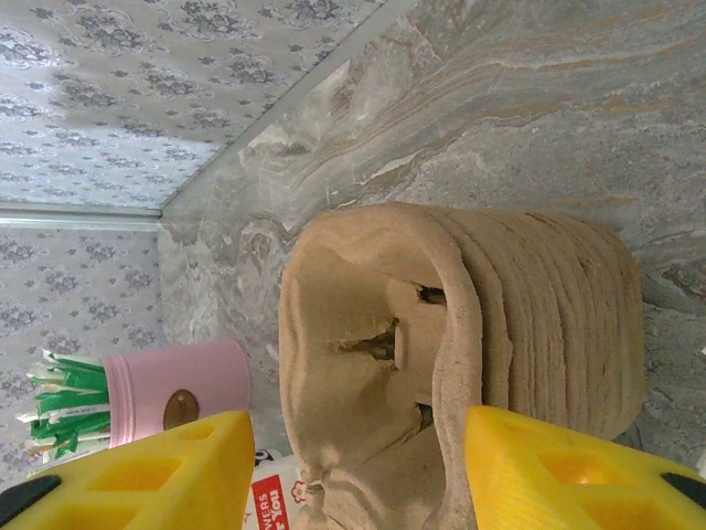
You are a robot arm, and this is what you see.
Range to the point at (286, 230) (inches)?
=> Close to 18.1 inches.
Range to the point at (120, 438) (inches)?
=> Close to 17.6 inches.
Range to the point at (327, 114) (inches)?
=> Close to 15.7 inches.
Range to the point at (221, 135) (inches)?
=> Close to 22.6 inches.
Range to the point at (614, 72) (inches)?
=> Close to 8.3 inches.
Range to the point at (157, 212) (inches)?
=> Close to 34.5 inches.
